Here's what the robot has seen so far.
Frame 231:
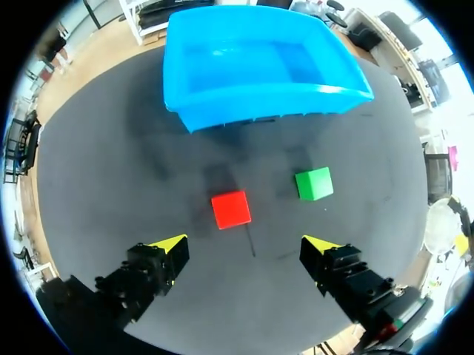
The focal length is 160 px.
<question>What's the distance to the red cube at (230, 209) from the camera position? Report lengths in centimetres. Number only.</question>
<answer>13.3</answer>
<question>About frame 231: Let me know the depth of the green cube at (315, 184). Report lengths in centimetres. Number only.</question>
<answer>14.5</answer>
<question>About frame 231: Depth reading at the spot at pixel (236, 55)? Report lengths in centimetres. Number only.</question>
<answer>16.5</answer>
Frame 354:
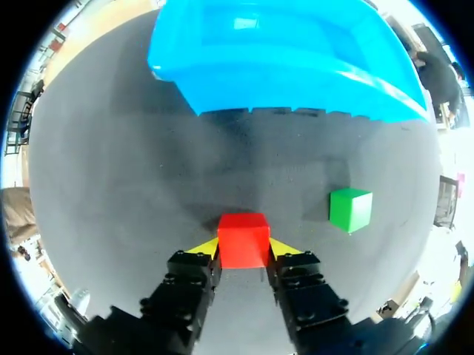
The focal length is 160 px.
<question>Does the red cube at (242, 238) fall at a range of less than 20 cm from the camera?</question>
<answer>Yes</answer>
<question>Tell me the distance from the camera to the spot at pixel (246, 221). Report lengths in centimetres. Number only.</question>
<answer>9.8</answer>
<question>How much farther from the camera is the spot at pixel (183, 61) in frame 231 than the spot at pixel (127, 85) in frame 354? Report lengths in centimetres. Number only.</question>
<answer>5.5</answer>
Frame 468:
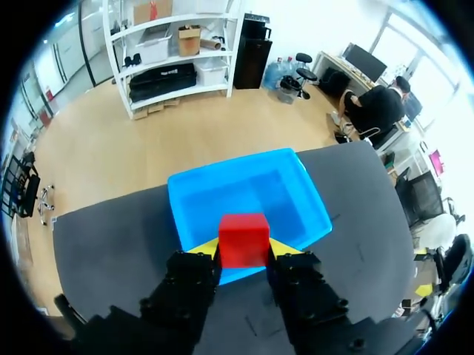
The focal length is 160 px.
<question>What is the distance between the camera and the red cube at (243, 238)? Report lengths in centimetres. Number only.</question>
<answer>10.0</answer>
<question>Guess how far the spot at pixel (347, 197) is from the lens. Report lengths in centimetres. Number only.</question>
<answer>34.3</answer>
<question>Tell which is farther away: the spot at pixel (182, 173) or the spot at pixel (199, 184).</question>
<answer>spot at pixel (199, 184)</answer>
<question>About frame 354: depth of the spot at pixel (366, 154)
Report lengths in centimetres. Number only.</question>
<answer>12.4</answer>
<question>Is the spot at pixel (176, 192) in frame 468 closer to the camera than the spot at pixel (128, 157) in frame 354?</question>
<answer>No</answer>
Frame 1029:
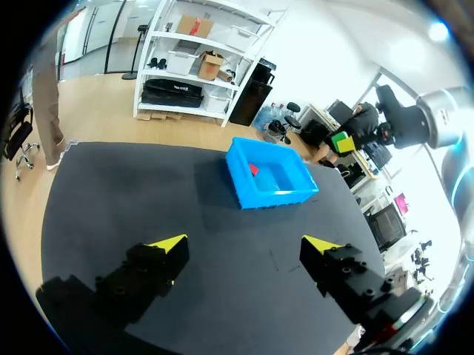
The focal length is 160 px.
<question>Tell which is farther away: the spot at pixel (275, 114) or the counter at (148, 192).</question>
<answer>spot at pixel (275, 114)</answer>
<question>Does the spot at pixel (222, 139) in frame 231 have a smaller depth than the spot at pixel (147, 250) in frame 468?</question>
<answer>Yes</answer>
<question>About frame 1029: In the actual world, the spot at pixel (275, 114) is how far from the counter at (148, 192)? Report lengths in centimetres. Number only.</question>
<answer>224.5</answer>
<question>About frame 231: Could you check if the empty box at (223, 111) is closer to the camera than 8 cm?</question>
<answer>No</answer>
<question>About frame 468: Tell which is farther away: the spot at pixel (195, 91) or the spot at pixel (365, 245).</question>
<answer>spot at pixel (195, 91)</answer>
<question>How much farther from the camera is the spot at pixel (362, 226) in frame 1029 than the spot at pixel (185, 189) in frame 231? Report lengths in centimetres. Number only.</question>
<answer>42.0</answer>
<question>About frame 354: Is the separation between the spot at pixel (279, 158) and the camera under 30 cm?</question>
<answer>Yes</answer>
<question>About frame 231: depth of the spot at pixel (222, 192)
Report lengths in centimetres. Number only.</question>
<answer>16.1</answer>
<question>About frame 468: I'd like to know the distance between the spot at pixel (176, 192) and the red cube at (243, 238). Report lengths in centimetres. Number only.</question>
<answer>15.6</answer>
